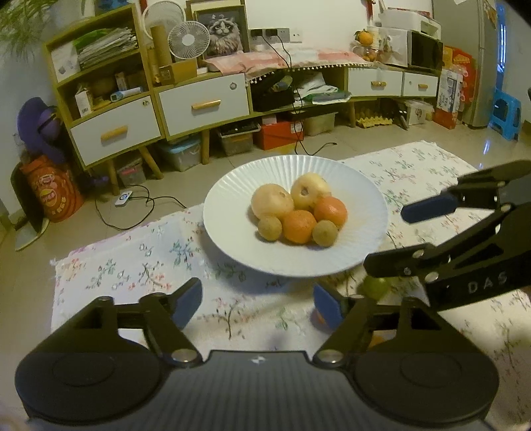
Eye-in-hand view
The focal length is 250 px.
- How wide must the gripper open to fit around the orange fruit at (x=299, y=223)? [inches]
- ~1.3 in
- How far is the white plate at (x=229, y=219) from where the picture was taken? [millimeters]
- ~281 mm
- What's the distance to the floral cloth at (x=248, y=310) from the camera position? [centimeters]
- ~21.2 cm
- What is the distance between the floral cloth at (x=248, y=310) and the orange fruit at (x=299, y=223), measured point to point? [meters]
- ~0.102 m
